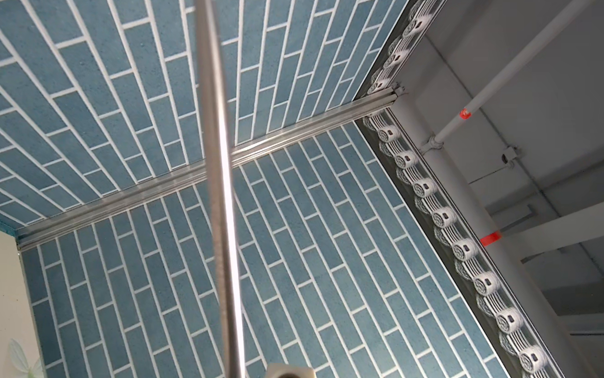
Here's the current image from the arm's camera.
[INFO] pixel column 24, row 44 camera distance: 12.4 in
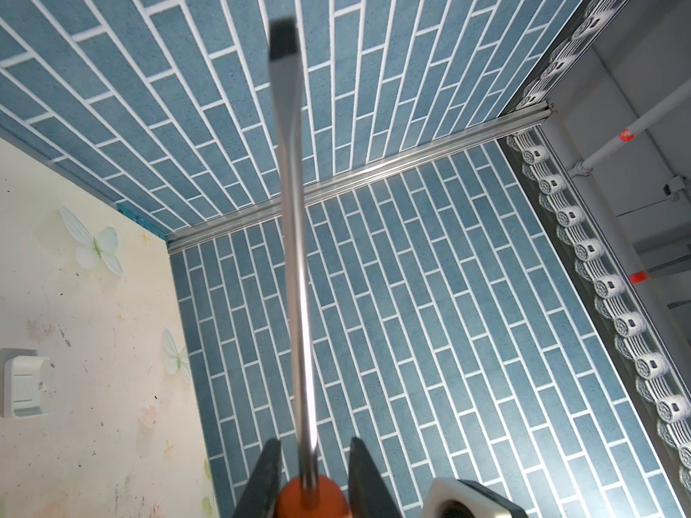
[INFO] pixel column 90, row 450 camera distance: 11.2 in
